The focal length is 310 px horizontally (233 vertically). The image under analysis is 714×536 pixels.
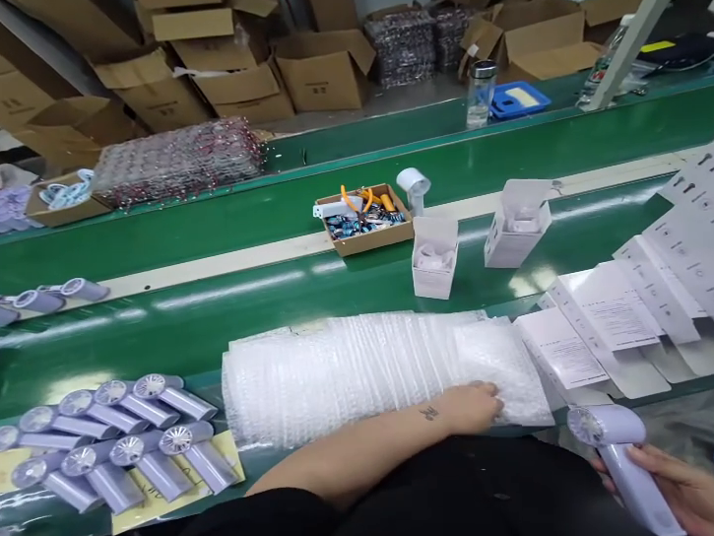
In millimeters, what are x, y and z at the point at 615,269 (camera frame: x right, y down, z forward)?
(413, 2, 453)

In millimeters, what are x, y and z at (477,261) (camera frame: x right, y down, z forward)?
(295, -19, 729)

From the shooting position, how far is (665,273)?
0.369 metres

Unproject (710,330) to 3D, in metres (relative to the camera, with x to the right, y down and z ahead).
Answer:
(0.484, 0.111, 0.362)

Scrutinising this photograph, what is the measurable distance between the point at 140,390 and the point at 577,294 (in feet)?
2.604

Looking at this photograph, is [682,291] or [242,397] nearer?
[682,291]

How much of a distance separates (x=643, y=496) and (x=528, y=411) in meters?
0.173

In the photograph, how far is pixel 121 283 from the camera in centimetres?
87.5

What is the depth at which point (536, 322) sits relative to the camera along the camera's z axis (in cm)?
49.4

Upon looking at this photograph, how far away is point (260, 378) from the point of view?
539 mm

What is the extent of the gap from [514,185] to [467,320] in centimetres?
32.6

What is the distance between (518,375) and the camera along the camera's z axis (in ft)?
1.558

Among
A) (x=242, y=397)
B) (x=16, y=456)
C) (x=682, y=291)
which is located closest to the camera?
(x=682, y=291)

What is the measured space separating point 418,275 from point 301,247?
1.169ft

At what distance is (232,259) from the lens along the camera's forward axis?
0.842 metres

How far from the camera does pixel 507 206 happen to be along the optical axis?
524mm

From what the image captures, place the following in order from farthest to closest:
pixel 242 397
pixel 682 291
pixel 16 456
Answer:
1. pixel 16 456
2. pixel 242 397
3. pixel 682 291

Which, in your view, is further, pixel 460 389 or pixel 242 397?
pixel 242 397

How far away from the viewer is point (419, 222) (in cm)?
52.5

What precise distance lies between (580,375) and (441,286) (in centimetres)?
29.5

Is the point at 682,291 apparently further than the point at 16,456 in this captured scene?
No

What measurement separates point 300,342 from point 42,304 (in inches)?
27.74

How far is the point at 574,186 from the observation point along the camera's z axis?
76.3cm
